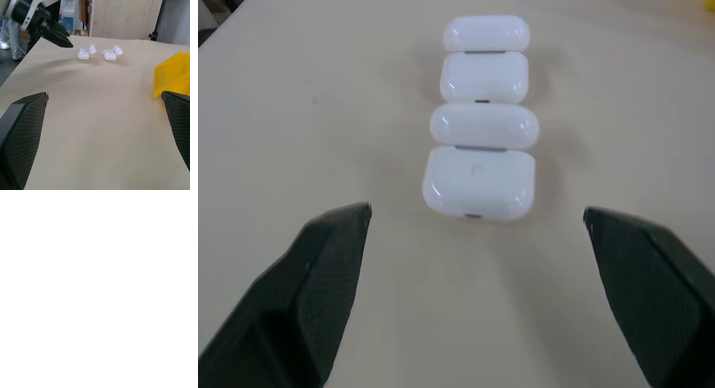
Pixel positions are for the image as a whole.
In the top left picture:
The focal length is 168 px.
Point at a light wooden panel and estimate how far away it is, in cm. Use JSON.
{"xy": [127, 12], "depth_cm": 100.3}
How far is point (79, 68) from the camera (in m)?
0.405
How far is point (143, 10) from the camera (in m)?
1.013
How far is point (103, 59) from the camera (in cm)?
47.8
